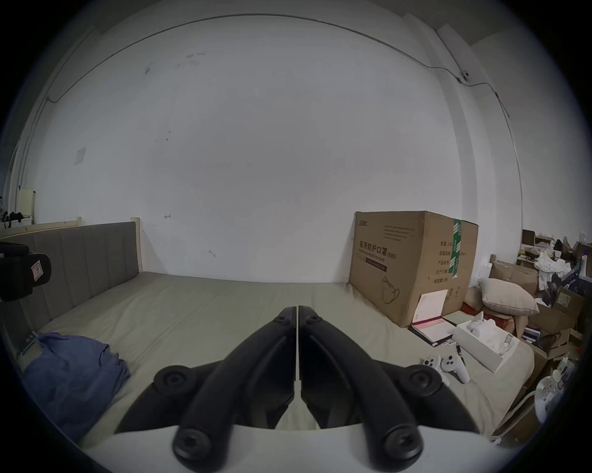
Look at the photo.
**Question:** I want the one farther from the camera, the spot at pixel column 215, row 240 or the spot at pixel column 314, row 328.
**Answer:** the spot at pixel column 215, row 240

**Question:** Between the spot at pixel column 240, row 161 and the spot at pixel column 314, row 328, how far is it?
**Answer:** 1109 millimeters

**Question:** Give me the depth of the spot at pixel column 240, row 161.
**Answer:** 993 millimeters

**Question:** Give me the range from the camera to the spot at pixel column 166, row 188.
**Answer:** 931 millimeters

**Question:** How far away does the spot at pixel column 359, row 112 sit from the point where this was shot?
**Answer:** 1040 millimeters

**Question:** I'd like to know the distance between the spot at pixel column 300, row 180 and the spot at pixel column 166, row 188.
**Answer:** 900 millimeters

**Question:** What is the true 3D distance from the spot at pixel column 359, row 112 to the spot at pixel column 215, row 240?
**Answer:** 1364 millimeters

